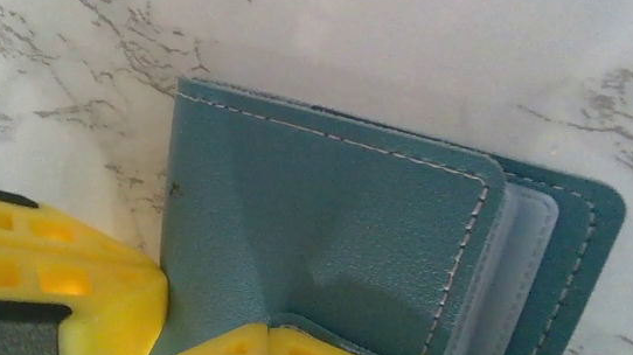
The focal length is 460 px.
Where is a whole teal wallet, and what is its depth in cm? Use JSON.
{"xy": [444, 260], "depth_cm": 8.1}
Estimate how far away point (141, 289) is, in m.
0.098
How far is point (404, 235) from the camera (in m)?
0.083
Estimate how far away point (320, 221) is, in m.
0.090
